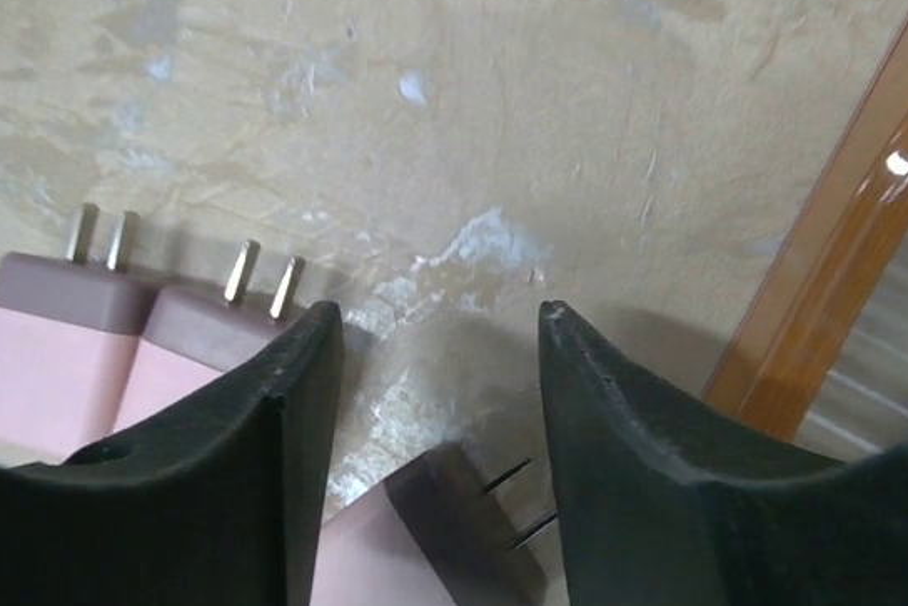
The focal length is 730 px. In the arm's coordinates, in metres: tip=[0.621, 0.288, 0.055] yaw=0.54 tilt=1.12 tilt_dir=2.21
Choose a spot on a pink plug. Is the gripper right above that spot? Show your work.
Pink plug: at (67, 308)
Going straight down, the gripper lands at: (465, 329)
Offset right in the image ≈ -0.092 m
Offset up in the image ≈ 0.004 m
Image right, in the arm's axes = (cos(yaw), sin(yaw)) = (cos(0.54), sin(0.54)) = (0.858, 0.514)
Image up, in the arm's axes = (-sin(yaw), cos(yaw)) = (-0.514, 0.858)
Move = offset right * image right + offset up * image up = -0.092 * (0.858, 0.514) + 0.004 * (-0.514, 0.858) = (-0.081, -0.044) m
Goal = tip + move = (0.621, 0.288) + (-0.081, -0.044) = (0.540, 0.244) m
Length of the move = sqrt((-0.081)^2 + (-0.044)^2) = 0.092 m
Lined up (within 0.02 m)? 0.092 >= 0.02, so no
